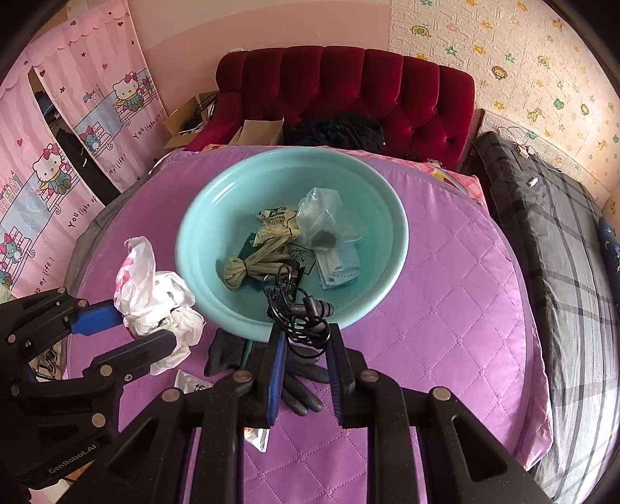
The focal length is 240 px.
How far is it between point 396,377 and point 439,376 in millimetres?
58

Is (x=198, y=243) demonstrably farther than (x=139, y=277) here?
Yes

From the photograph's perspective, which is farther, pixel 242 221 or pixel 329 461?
pixel 242 221

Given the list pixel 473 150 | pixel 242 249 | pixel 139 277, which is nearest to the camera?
pixel 139 277

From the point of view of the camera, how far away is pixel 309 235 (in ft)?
0.962

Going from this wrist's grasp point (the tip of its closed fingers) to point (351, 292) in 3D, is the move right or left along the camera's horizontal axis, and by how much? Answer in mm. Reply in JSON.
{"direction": "right", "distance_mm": 53}

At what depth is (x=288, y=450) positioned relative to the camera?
223mm

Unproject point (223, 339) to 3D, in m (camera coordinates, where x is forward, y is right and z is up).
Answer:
(0.254, -0.095, -0.080)

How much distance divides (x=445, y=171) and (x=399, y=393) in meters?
0.539

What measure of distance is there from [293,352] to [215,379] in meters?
0.115

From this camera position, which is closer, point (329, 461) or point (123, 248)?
point (329, 461)

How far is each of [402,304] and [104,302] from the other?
31.6 cm

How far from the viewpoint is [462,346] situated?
253 millimetres

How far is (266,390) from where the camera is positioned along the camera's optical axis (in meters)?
0.075

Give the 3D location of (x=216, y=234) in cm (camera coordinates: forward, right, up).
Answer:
(32.1, -12.7, 5.0)

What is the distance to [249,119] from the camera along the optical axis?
998 millimetres

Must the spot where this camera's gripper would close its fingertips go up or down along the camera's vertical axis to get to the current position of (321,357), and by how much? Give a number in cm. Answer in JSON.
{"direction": "down", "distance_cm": 7.1}

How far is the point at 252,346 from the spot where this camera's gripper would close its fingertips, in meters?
0.148

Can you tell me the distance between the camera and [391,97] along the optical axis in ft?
2.609

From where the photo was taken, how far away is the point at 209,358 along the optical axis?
9.29 inches

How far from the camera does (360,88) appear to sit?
0.813m

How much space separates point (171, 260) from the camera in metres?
0.356

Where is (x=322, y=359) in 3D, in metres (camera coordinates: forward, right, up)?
(0.276, 0.020, -0.110)

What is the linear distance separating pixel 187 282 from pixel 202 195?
0.130 m

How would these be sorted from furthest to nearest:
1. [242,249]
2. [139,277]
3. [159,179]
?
[159,179], [242,249], [139,277]

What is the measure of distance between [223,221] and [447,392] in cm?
33.3

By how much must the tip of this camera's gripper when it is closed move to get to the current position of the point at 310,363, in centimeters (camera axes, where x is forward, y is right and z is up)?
(12.5, 0.4, -6.9)
